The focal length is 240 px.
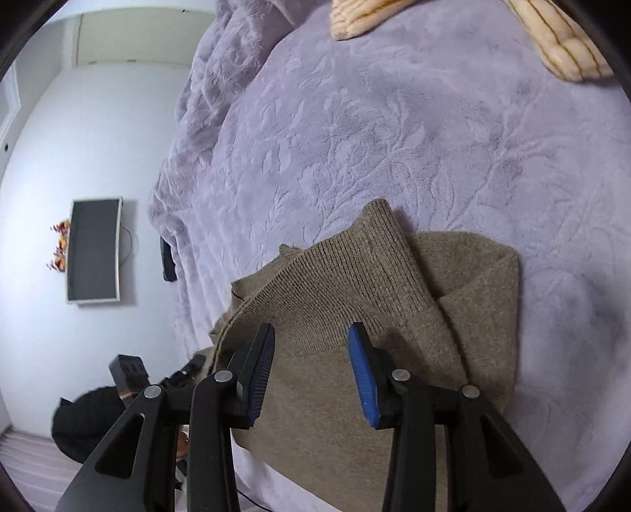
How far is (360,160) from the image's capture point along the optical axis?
0.168 metres

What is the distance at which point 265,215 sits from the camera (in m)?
0.272

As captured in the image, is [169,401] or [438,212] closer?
[169,401]

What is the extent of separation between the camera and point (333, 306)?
0.570ft

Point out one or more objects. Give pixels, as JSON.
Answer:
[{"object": "dark screen", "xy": [94, 250]}]

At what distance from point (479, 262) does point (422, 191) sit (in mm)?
55

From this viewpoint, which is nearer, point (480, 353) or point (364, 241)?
point (480, 353)

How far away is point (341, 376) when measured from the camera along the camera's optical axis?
17.7 centimetres

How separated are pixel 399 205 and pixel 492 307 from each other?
8.5 cm

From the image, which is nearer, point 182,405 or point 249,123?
point 182,405

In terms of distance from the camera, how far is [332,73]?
0.622ft

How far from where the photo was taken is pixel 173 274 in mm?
804

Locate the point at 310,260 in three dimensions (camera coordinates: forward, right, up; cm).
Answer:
(17.3, 0.0, 0.6)

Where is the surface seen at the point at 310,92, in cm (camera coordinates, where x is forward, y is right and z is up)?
(21.5, 0.0, 19.3)

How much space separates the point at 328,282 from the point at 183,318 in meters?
0.623

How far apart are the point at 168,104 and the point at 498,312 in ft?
8.448

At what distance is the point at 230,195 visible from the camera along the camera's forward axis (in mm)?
362

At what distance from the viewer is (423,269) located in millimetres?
129
